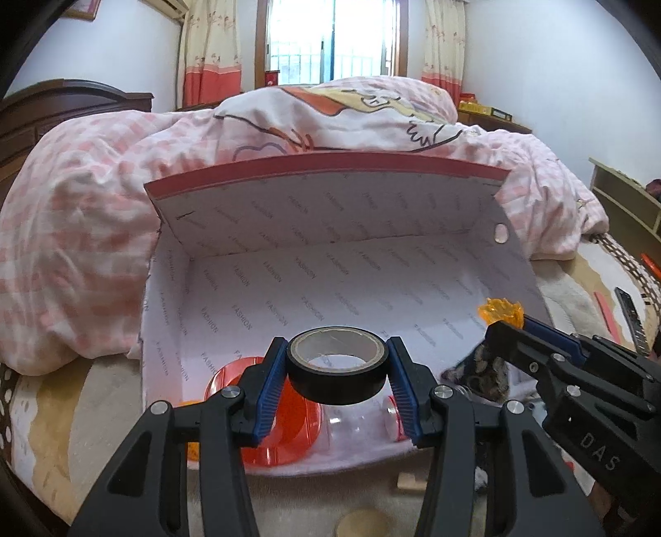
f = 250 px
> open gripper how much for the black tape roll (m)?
Looks like 0.043 metres.
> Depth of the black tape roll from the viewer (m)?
About 0.095 metres.
